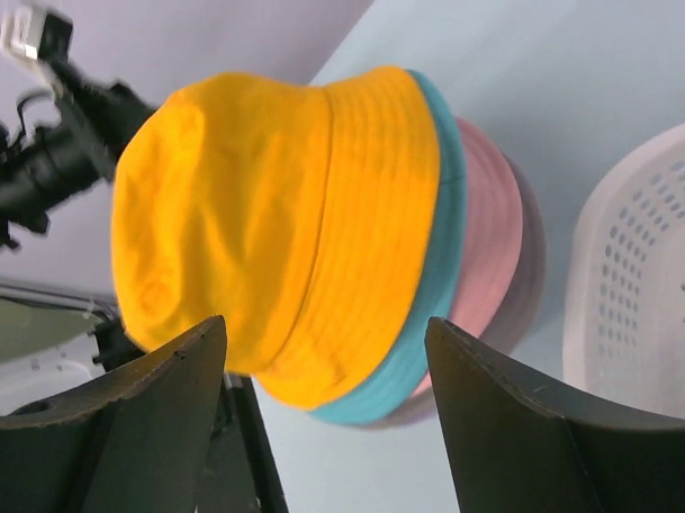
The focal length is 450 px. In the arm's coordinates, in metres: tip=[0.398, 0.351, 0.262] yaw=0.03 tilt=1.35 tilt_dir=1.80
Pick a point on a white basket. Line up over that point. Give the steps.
White basket: at (623, 343)
Where the gripper would land: (554, 386)
Error right in the picture ≈ 0.055 m
Error up in the picture ≈ 0.015 m
Picture right, in the arm's axes = (cos(yaw), sin(yaw)) = (cos(0.03), sin(0.03)) = (1.000, 0.030)
Picture up, in the arm's axes = (-sin(yaw), cos(yaw)) = (-0.030, 1.000)
Move = error right × picture right + error up × picture up = 0.055 × (1.000, 0.030) + 0.015 × (-0.030, 1.000) = (0.055, 0.017) m
Target = tip + move = (0.398, 0.351) + (0.055, 0.017) = (0.453, 0.368) m
Length of the move = √(0.055² + 0.017²) = 0.058 m
Lined up before moving (within 0.02 m)? 0.058 ≥ 0.02, so no
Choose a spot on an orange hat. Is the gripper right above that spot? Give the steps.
Orange hat: at (273, 203)
Where the gripper would land: (554, 386)
Error right in the picture ≈ -0.046 m
Error up in the picture ≈ 0.069 m
Picture right, in the arm's axes = (cos(yaw), sin(yaw)) = (cos(0.03), sin(0.03)) = (1.000, 0.030)
Picture up, in the arm's axes = (-sin(yaw), cos(yaw)) = (-0.030, 1.000)
Move = error right × picture right + error up × picture up = -0.046 × (1.000, 0.030) + 0.069 × (-0.030, 1.000) = (-0.048, 0.068) m
Target = tip + move = (0.398, 0.351) + (-0.048, 0.068) = (0.350, 0.419) m
Length of the move = √((-0.048)² + 0.068²) = 0.083 m
Lined up (within 0.02 m)? 0.083 ≥ 0.02, so no
